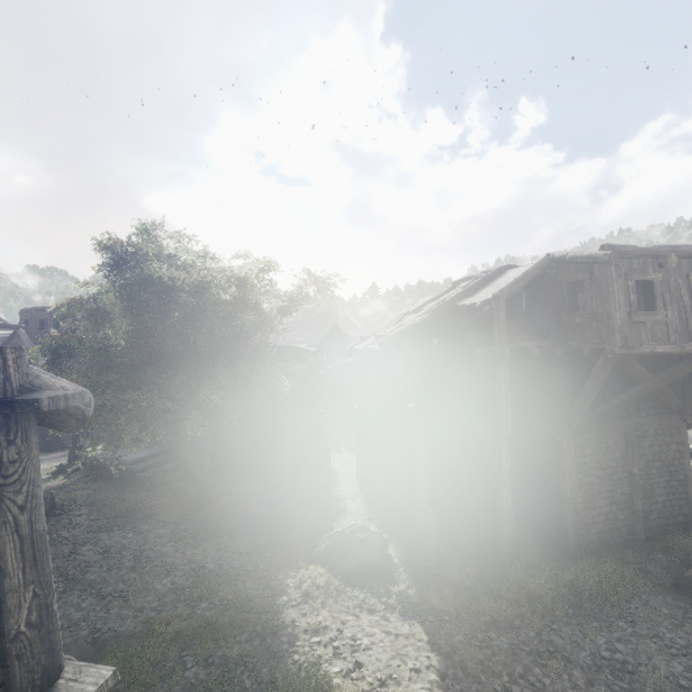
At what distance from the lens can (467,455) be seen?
1811cm

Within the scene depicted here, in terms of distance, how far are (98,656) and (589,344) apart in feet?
47.7

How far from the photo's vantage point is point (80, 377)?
14.4m

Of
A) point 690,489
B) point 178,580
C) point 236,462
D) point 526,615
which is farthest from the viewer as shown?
point 236,462

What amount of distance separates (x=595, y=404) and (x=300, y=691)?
1180 cm

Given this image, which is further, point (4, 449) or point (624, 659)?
point (624, 659)

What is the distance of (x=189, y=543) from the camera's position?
1409 cm

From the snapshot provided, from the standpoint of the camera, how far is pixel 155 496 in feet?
62.4

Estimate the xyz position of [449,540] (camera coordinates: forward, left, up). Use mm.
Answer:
(14423, -3544, -6571)

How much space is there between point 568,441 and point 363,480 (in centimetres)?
911

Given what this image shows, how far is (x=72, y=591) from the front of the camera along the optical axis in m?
11.8

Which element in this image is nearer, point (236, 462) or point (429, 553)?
point (429, 553)

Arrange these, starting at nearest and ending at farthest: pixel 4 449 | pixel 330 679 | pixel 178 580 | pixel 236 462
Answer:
pixel 4 449 → pixel 330 679 → pixel 178 580 → pixel 236 462

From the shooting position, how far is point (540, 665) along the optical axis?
926 cm

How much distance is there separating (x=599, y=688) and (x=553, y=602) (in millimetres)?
2548

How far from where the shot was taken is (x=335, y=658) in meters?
9.31

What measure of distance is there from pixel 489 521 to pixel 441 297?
374 inches

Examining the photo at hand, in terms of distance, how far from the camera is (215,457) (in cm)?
2371

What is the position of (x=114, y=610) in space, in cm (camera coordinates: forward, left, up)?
(1104, 567, -649)

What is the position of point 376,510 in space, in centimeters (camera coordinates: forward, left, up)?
(1721, -127, -659)

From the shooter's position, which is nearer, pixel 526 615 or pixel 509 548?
pixel 526 615

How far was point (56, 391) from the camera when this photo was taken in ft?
14.7

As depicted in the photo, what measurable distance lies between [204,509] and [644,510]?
16173 mm
